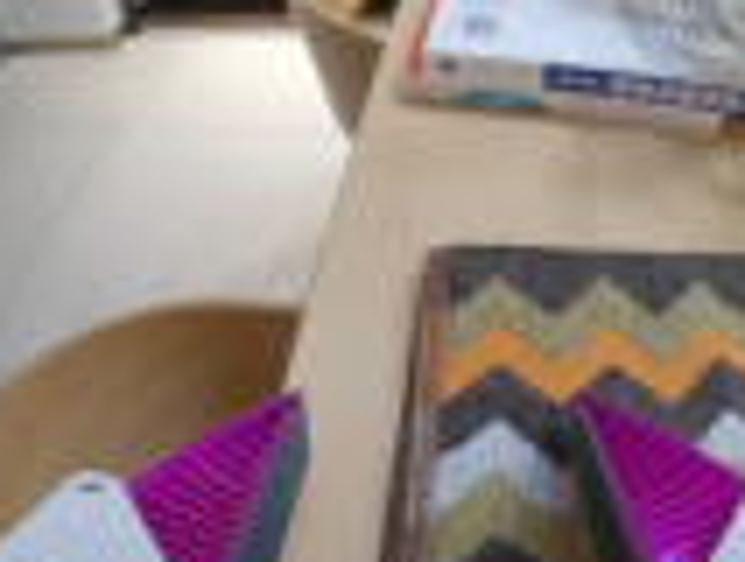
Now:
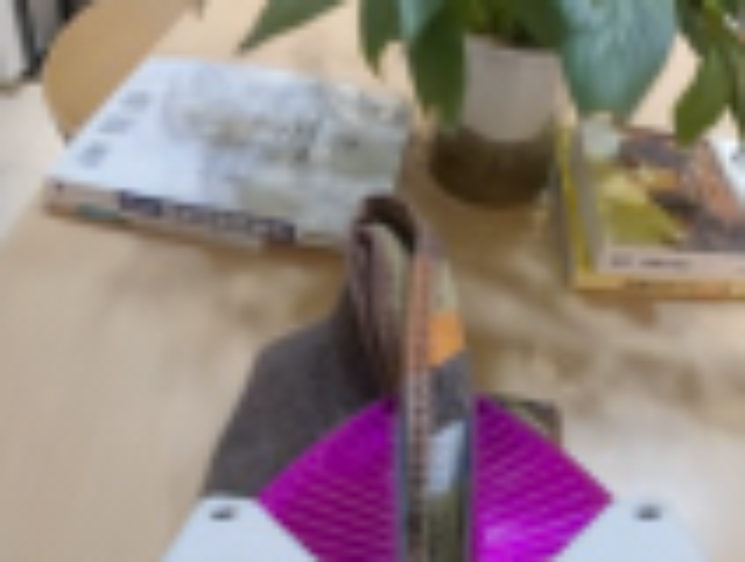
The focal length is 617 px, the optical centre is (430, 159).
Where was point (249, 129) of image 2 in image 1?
[649, 3]
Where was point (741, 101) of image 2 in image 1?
out of view
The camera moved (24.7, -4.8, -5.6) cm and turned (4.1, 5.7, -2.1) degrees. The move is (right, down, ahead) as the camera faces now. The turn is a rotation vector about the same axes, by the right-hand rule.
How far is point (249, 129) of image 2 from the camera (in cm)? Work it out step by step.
Match in image 1: (649, 3)
Lens distortion: too large to triangulate
Estimated depth: about 45.3 cm
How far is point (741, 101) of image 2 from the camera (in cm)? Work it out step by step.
Match in image 1: out of view, so can't triangulate
Estimated depth: about 34.4 cm
